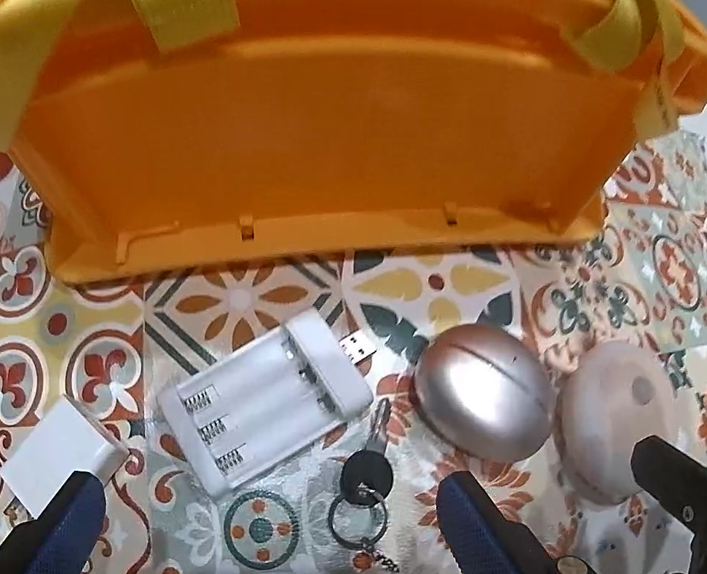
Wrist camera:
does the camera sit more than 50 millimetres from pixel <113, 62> yes
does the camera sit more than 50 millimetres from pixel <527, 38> yes
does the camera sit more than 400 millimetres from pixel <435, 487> no
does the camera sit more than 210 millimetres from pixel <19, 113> no
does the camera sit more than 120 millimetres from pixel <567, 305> yes
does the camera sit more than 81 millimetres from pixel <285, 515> yes
